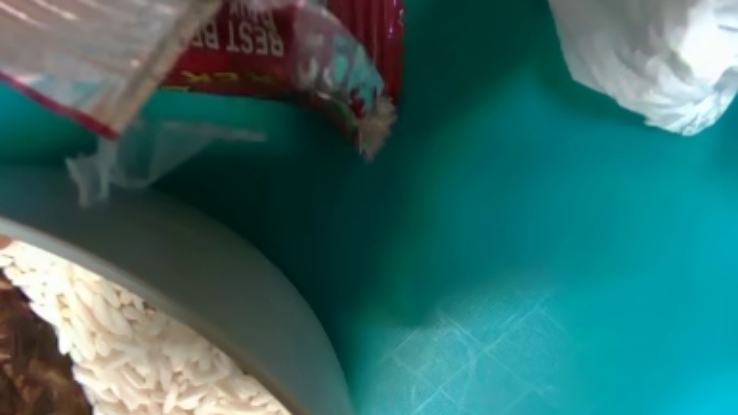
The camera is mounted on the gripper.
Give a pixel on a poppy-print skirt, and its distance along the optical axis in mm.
I don't see the poppy-print skirt anywhere in the frame.
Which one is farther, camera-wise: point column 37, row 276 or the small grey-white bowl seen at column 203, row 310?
I think point column 37, row 276.
